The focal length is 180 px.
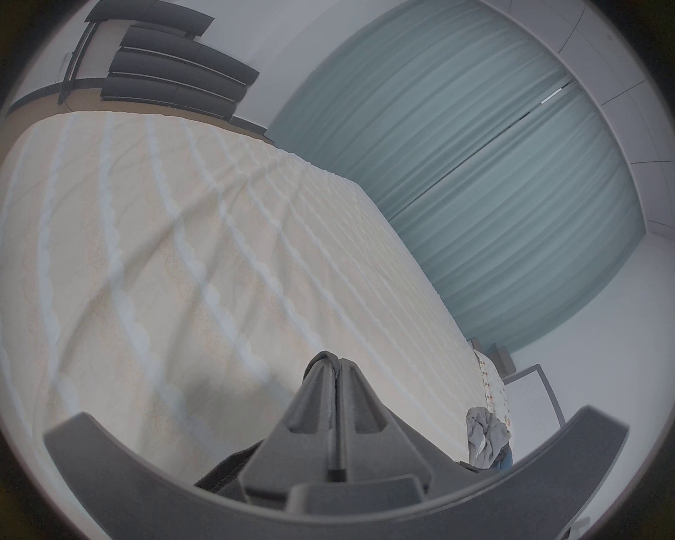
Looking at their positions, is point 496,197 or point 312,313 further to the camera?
point 496,197

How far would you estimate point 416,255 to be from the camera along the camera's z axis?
4.558 feet

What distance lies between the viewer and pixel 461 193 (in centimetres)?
114.2

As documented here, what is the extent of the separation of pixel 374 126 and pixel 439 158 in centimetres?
60.4

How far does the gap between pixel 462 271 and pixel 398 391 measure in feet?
4.452

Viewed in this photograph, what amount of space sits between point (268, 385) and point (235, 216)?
8.75 inches

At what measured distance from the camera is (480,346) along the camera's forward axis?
1317 mm

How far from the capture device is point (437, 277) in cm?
137.0

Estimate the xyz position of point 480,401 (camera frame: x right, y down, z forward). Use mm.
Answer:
(717, 655, 627)

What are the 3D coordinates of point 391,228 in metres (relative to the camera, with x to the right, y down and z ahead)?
(0.345, -0.258, 1.102)

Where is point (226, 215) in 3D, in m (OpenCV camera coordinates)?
(-0.154, -0.076, 0.226)

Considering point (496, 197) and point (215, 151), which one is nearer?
point (215, 151)

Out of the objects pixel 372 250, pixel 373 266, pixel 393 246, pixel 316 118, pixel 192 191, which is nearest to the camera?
pixel 192 191

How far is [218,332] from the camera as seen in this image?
0.147 m

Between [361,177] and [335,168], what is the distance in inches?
10.72

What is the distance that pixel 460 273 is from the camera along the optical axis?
1.288 meters

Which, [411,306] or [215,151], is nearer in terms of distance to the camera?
[215,151]

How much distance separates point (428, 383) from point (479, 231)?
4.268 ft

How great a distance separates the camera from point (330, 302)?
290mm

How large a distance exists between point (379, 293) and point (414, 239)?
1.105 metres

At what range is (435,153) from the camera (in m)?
1.141

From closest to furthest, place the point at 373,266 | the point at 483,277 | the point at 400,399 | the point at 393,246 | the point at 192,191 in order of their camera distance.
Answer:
the point at 192,191 → the point at 400,399 → the point at 373,266 → the point at 393,246 → the point at 483,277

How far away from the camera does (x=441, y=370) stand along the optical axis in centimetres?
47.3
